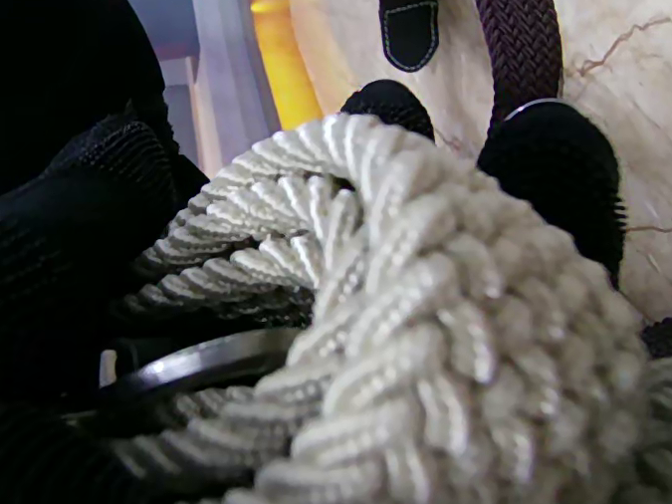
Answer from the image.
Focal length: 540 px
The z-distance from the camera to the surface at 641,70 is 18.5 cm.
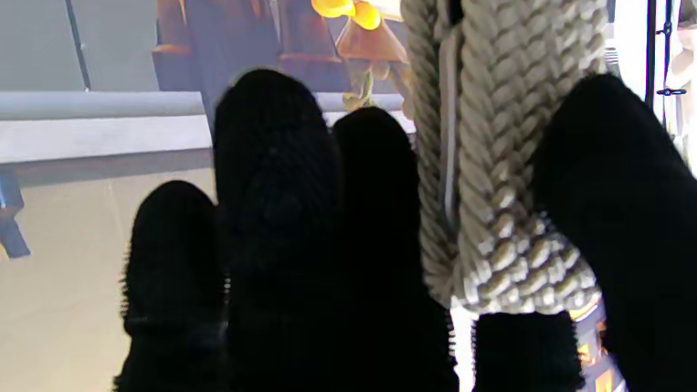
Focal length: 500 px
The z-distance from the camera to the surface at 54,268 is 34.4 cm.
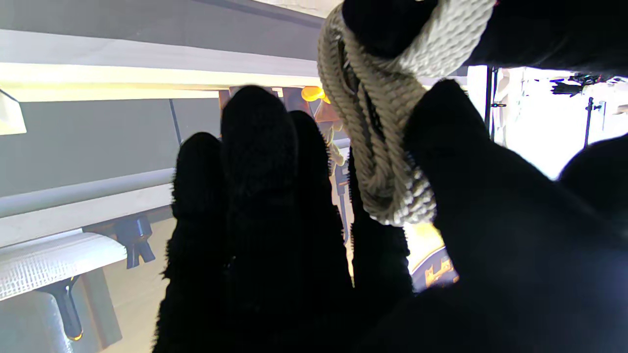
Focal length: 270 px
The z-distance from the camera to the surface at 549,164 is 310.8 cm.
